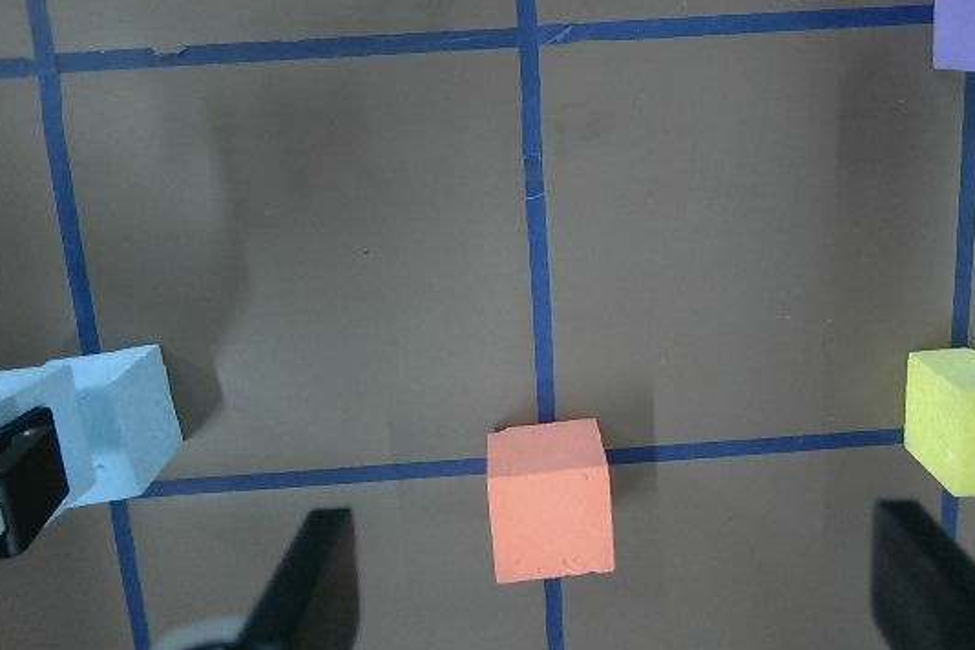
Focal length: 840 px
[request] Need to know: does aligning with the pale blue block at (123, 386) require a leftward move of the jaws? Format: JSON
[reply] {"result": true}
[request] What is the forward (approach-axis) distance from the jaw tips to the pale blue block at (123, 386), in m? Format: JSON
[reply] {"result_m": 0.256}
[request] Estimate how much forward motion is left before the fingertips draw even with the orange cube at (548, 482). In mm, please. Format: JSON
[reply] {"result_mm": 256}
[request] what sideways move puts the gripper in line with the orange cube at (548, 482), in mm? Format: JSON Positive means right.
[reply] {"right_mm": -12}
